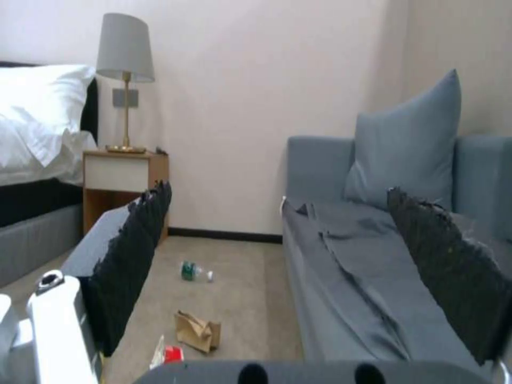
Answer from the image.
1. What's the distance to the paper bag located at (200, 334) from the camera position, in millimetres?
About 837 millimetres from the camera.
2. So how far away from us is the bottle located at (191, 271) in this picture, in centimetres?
Roughly 128.6 centimetres from the viewpoint.
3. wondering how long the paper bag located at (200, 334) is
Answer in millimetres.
167 millimetres.
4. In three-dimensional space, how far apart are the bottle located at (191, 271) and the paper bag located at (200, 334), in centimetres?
Best guess: 47.4 centimetres.
